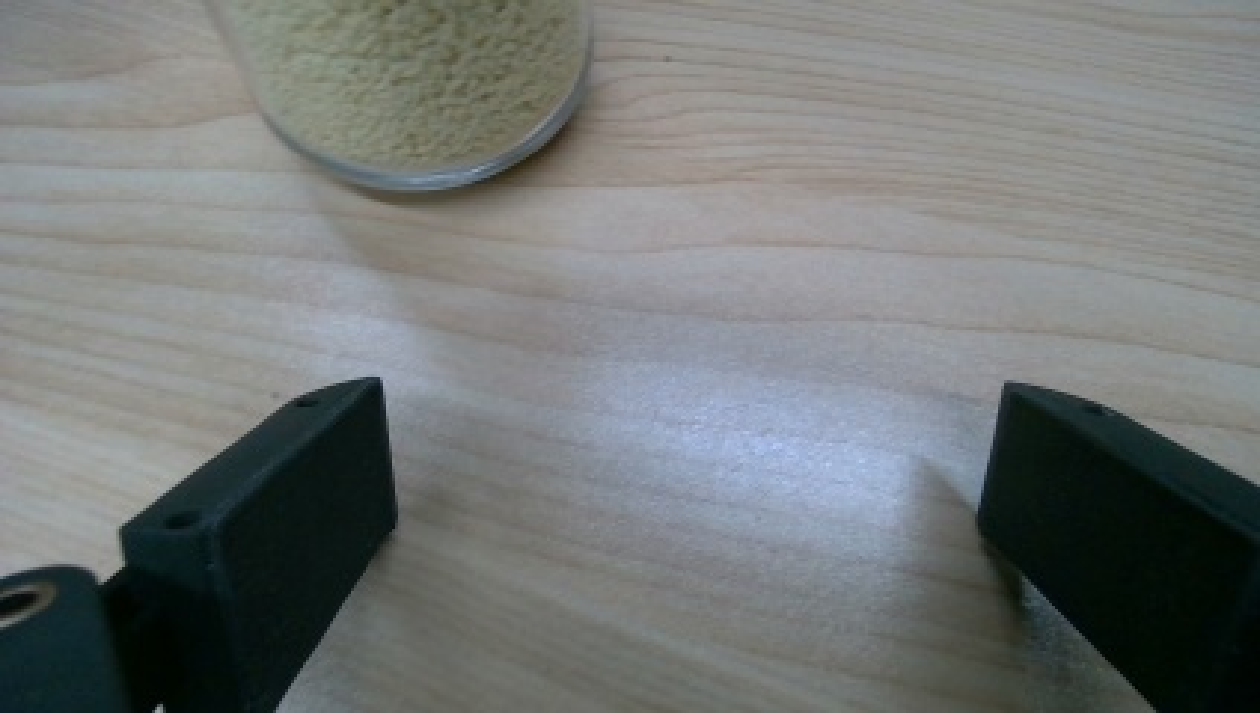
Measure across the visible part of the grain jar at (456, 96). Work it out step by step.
Real span ~ 3.7 cm
Endpoints: (254, 96), (580, 96)
Span in the image = 580 - 254 = 326 px
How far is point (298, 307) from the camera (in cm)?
7.6
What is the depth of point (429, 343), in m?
0.073
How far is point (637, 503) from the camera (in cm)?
6.4
